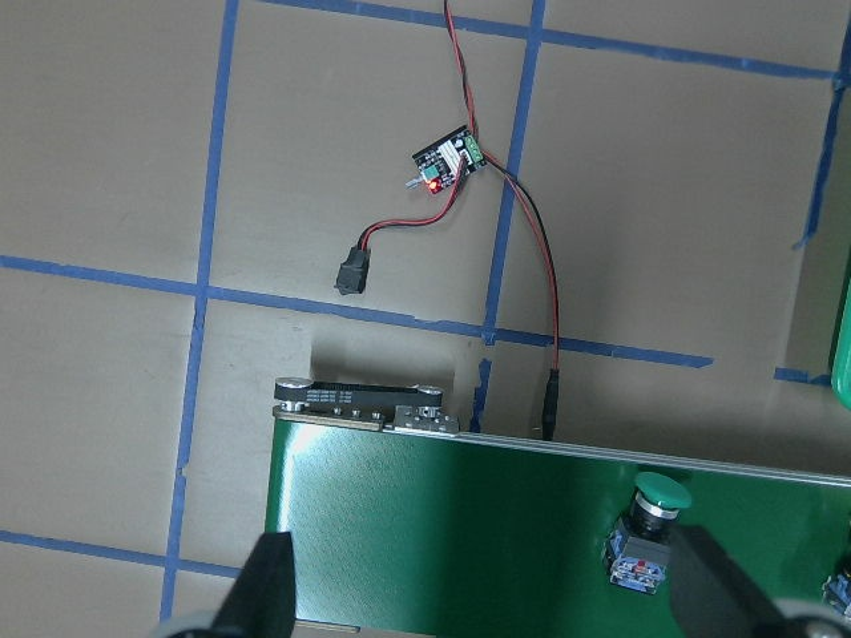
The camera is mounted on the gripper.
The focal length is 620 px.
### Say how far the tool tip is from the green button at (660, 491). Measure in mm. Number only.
301

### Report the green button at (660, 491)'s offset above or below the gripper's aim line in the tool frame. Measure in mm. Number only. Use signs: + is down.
86

